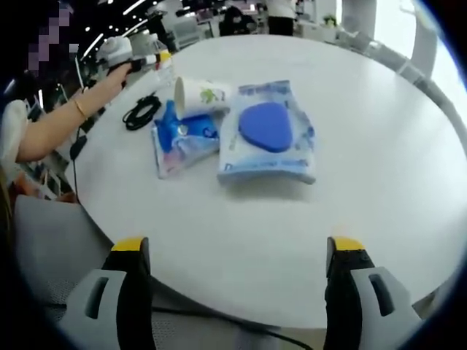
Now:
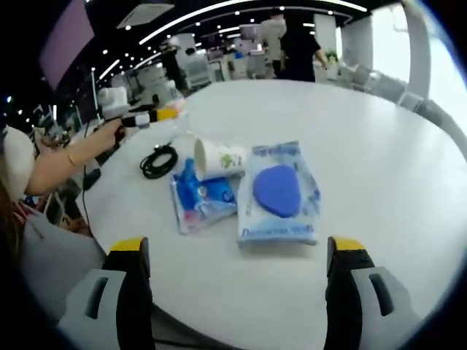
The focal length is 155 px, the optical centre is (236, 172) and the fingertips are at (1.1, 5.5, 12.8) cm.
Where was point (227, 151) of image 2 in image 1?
[209, 85]
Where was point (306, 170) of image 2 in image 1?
[298, 109]
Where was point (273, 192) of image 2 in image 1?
[261, 127]
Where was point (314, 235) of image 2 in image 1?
[309, 169]
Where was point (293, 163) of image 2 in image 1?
[284, 101]
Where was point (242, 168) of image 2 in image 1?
[226, 104]
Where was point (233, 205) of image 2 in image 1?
[215, 140]
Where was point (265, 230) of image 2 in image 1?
[251, 164]
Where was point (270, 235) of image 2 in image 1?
[257, 168]
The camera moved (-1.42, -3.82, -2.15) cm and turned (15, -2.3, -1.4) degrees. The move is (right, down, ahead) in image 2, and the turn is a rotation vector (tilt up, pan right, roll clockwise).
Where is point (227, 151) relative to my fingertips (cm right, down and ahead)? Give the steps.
Match in image 1: (209, 85)
Lens distortion: too large to triangulate
Depth by eye ~ 25.3 cm
Right of the camera = (x - centre x) * depth / focal length = (227 - 236) * 25.3 / 155 = -1.5 cm
Down from the camera = (y - centre y) * depth / focal length = (151 - 172) * 25.3 / 155 = -3.4 cm
Offset = (right, down, depth) - fingertips = (-1.5, -3.4, 25.3) - (1.1, 5.5, 12.8) = (-2.6, -8.9, 12.5) cm
Between the fingers? no
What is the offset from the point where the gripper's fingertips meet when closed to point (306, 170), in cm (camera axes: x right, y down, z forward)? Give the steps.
Match in image 1: (298, 109)
Lens distortion: too large to triangulate
Depth by eye ~ 26.1 cm
Right of the camera ~ 12.6 cm
Down from the camera ~ -0.4 cm
Offset = (right, down, depth) - fingertips = (12.6, -0.4, 26.1) - (1.1, 5.5, 12.8) = (11.5, -5.9, 13.3) cm
Between the fingers? no
